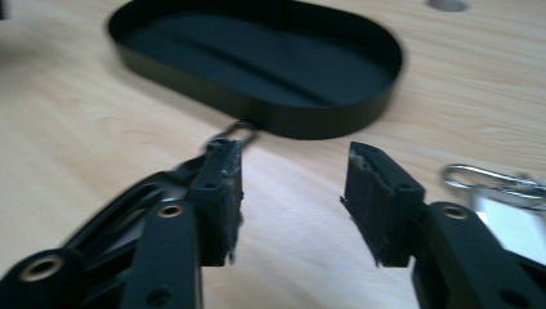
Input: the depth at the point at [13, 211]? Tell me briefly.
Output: 16.8 cm or so.
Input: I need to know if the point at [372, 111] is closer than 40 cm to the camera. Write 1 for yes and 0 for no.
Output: 1
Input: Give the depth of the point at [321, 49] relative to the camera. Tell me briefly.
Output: Depth: 28.0 cm.
